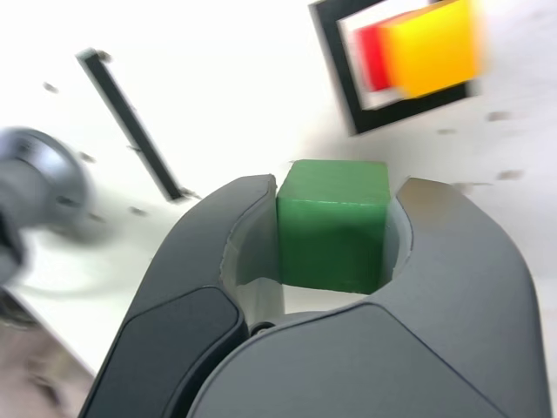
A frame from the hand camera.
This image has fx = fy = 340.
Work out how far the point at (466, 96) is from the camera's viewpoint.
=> 26.3 centimeters
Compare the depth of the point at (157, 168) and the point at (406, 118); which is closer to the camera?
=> The point at (406, 118)
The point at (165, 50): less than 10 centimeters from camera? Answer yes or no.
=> No
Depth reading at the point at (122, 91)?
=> 29.2 centimeters
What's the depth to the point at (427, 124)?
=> 27.7 centimeters
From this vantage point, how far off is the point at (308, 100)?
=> 27.8 centimeters
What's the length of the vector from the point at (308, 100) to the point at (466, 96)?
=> 12.3 centimeters
